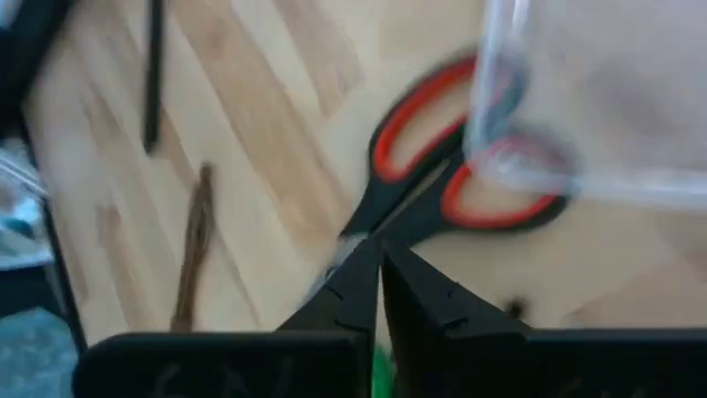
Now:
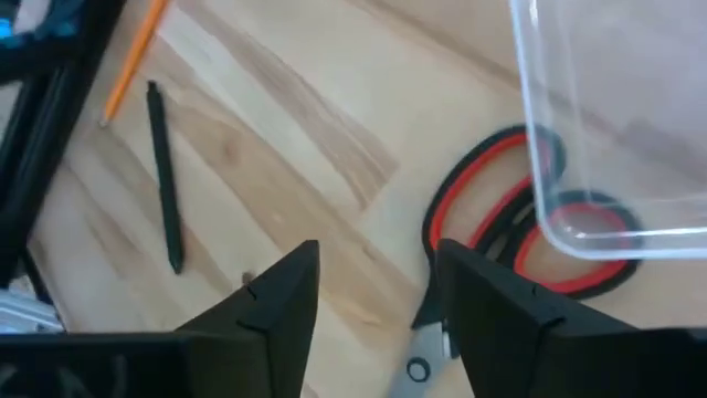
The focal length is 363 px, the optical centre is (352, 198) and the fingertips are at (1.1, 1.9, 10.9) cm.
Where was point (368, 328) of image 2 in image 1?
[304, 238]
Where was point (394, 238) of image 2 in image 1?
[343, 150]
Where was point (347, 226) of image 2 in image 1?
[305, 132]
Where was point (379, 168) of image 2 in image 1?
[347, 78]
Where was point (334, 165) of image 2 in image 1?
[307, 69]
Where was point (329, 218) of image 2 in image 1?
[291, 121]
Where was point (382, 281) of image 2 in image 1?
[325, 189]
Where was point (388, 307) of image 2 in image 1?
[324, 215]
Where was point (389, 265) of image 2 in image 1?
[333, 175]
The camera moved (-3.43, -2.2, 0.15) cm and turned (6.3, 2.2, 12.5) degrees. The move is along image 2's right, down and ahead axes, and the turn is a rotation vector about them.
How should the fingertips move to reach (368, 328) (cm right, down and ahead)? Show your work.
In image 1: (304, 238)
Lens distortion: small
With the camera's turn undone = (304, 238) rotated by (-6.3, -2.2, -12.5) degrees = (303, 290)
Shift in x = 303 - 368 = -65 px
Pixels from centre = 303 - 352 = -49 px
Depth = (focal length · move right - pixels from centre · move ahead) / shift = (363 · (-3.43) - (-49) · 0.15) / (-65) = (-1245.09 - (-7.35)) / (-65) = -1237.74 / (-65) = 19.0 cm
Right of the camera = (x - centre x) · depth / focal length = (368 - 352) · 19.0 / 363 = 0.8 cm
Down from the camera = (y - centre y) · depth / focal length = (328 - 198) · 19.0 / 363 = 6.8 cm
Offset = (right, down, depth) - fingertips = (0.8, 6.8, 19.0) - (1.1, 1.9, 10.9) = (-0.3, 4.9, 8.1) cm
If I closed now, would that point be between the fingertips? no
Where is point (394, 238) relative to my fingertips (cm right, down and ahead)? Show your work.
In image 1: (343, 150)
Lens distortion: small
With the camera's turn undone = (343, 150) rotated by (-6.3, -2.2, -12.5) degrees = (323, 194)
Shift in x = 323 - 394 = -71 px
Pixels from centre = 323 - 352 = -29 px
Depth = (focal length · move right - pixels from centre · move ahead) / shift = (363 · (-3.43) - (-29) · 0.15) / (-71) = (-1245.09 - (-4.35)) / (-71) = -1240.74 / (-71) = 17.5 cm
Right of the camera = (x - centre x) · depth / focal length = (394 - 352) · 17.5 / 363 = 2.0 cm
Down from the camera = (y - centre y) · depth / focal length = (238 - 198) · 17.5 / 363 = 1.9 cm
Offset = (right, down, depth) - fingertips = (2.0, 1.9, 17.5) - (1.1, 1.9, 10.9) = (0.9, 0.0, 6.6) cm
If I closed now, would that point be between the fingertips? no
